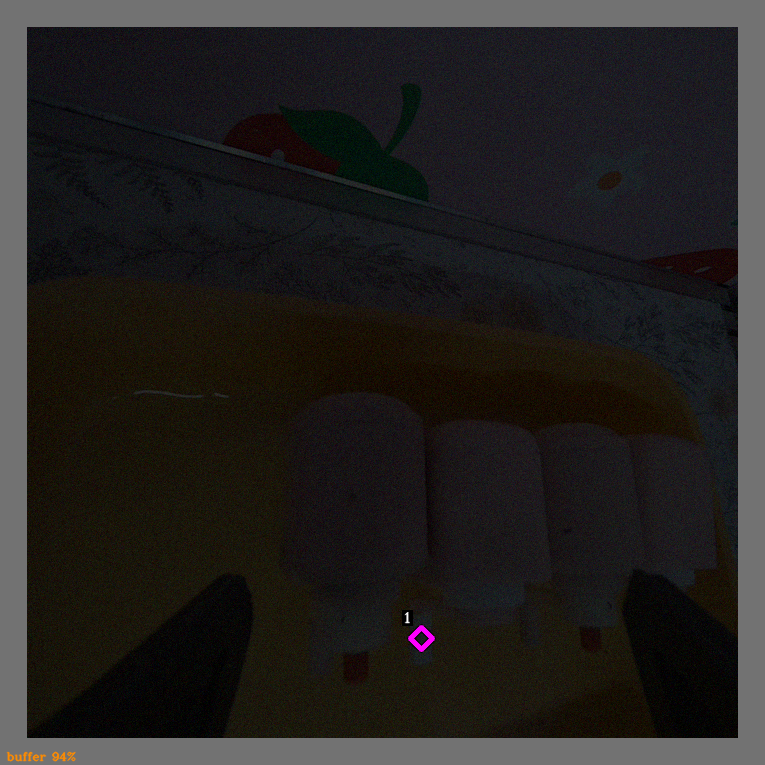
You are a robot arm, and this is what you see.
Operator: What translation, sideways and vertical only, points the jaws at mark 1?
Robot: Slide 0.8 centimeters to the left and 11.0 centimeters down.
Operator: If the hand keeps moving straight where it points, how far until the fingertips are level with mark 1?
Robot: About 6.1 centimeters along the axis.
